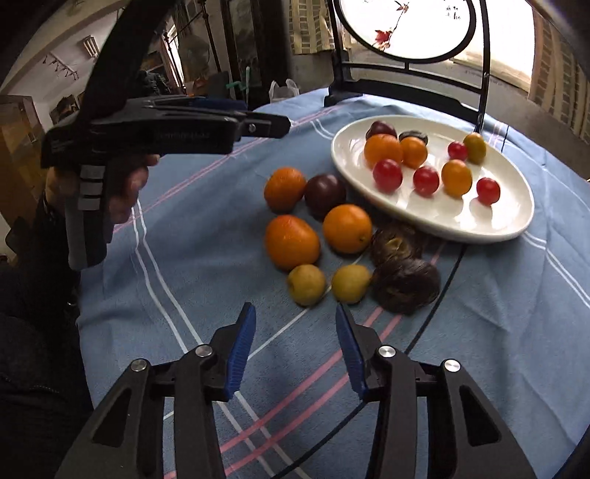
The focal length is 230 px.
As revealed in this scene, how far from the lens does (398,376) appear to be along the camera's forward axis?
62 mm

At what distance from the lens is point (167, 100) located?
0.14m

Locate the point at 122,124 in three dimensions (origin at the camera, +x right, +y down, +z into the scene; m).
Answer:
(-0.085, -0.062, 0.073)

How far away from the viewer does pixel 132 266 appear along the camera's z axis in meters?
0.20

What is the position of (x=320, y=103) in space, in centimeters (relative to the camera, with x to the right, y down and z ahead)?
(5.9, -35.8, 46.7)

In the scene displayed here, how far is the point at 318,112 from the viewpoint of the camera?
411 millimetres

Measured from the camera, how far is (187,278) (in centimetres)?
18.5

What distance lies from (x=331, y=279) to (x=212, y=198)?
17.8 cm

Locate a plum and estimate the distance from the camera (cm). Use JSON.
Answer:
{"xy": [324, 195], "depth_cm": 19.2}

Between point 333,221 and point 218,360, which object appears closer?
point 218,360

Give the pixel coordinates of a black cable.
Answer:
(442,294)

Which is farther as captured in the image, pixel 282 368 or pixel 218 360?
pixel 282 368

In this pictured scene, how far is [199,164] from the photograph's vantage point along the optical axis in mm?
334

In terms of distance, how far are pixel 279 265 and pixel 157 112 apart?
13.4cm

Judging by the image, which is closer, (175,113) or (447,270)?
(175,113)

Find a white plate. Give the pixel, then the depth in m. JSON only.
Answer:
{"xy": [479, 226], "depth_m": 0.165}

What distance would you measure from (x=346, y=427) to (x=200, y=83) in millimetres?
3135

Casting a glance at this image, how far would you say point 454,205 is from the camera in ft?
0.62

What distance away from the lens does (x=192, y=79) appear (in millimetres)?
2176

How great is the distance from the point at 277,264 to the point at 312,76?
160.1 centimetres
